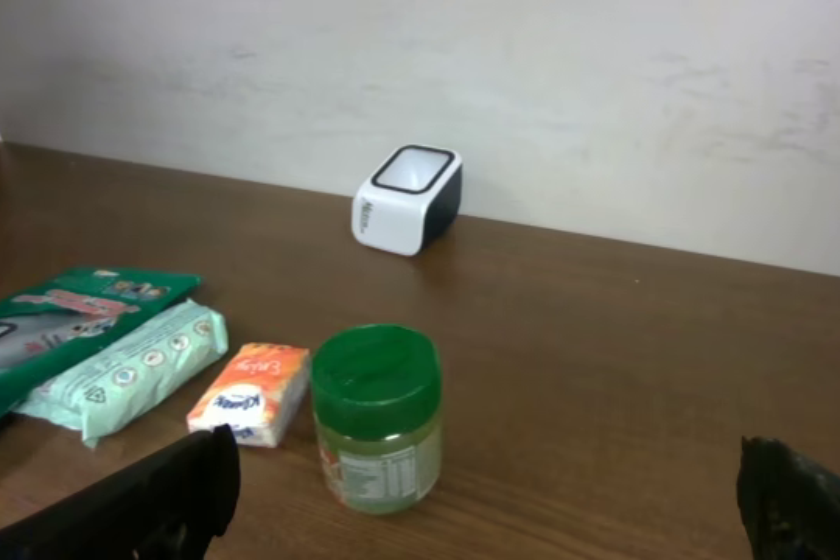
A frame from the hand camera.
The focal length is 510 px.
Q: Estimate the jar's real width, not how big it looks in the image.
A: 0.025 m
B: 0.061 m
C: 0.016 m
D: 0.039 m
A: B
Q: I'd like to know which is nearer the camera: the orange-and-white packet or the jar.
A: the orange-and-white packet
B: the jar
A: B
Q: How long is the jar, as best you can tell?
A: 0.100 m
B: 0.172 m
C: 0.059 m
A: A
